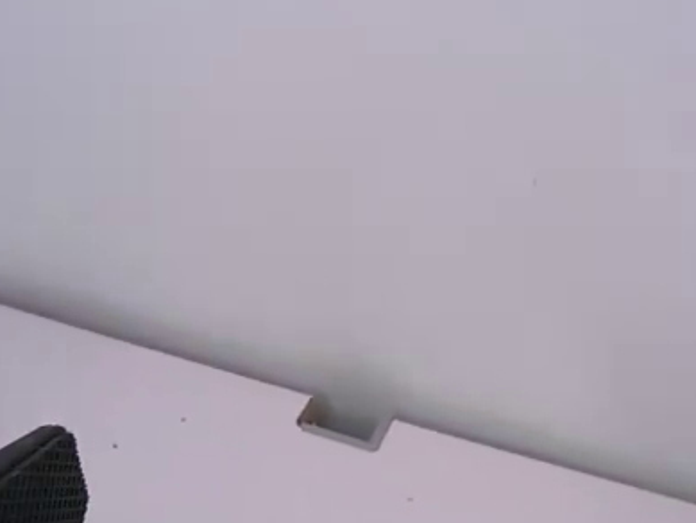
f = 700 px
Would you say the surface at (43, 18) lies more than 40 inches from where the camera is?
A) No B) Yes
A) No
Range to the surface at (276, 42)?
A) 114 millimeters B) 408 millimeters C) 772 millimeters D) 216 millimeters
B) 408 millimeters
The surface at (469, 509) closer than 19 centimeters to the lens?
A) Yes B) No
B) No
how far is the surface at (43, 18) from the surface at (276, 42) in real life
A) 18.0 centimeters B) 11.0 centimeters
A) 18.0 centimeters
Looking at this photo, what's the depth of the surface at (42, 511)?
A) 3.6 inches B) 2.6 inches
A) 3.6 inches
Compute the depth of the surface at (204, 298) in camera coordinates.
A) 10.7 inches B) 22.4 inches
B) 22.4 inches
